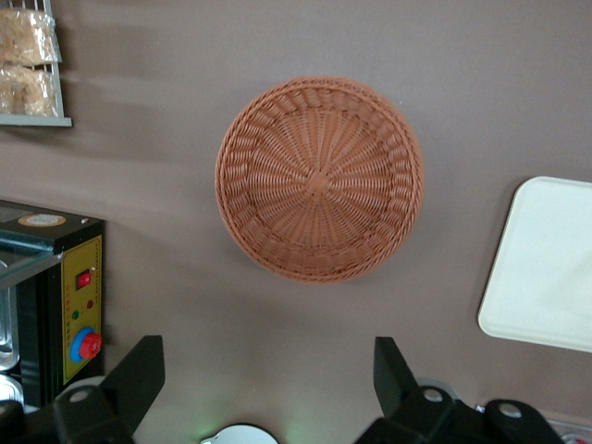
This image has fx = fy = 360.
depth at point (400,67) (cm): 50.2
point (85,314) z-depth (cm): 59.5
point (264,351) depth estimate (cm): 64.3
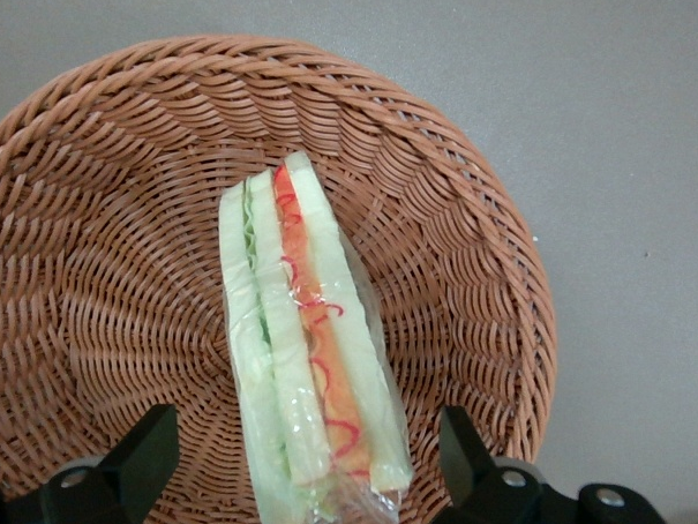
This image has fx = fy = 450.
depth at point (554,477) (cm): 27.1
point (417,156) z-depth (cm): 19.0
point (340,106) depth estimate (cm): 18.6
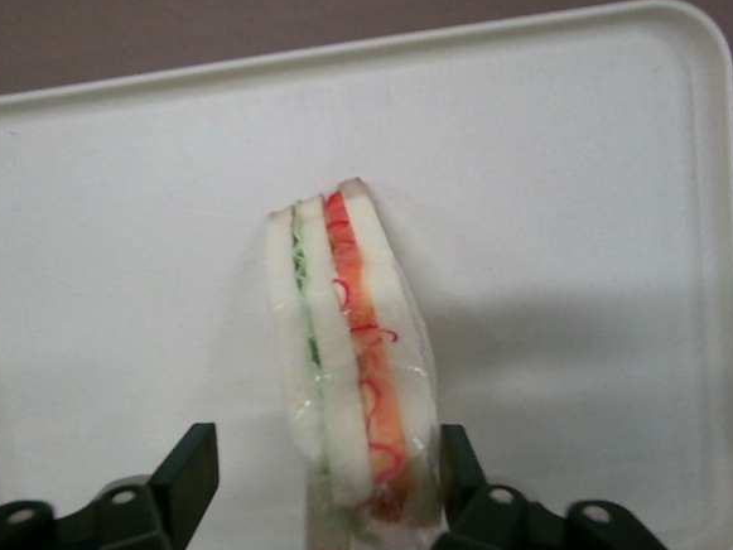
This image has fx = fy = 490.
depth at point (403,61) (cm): 22.4
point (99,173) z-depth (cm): 23.1
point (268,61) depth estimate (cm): 22.1
